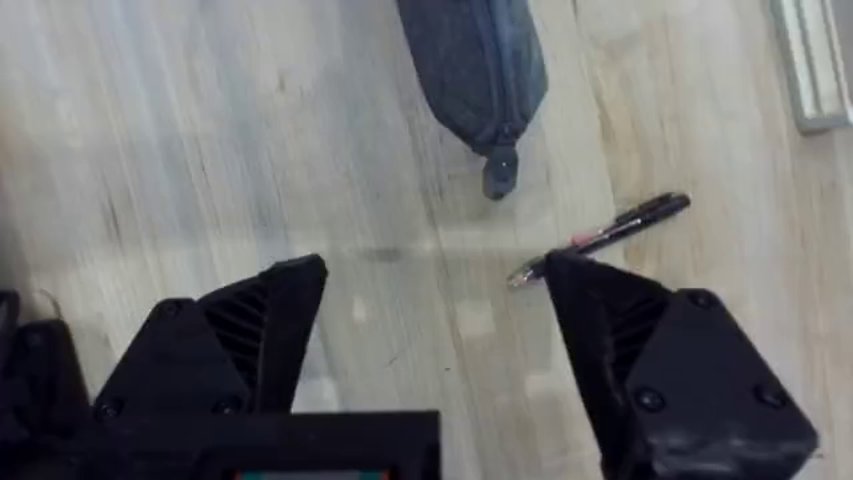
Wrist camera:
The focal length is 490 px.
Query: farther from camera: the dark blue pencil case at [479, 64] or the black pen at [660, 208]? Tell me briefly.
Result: The black pen is further.
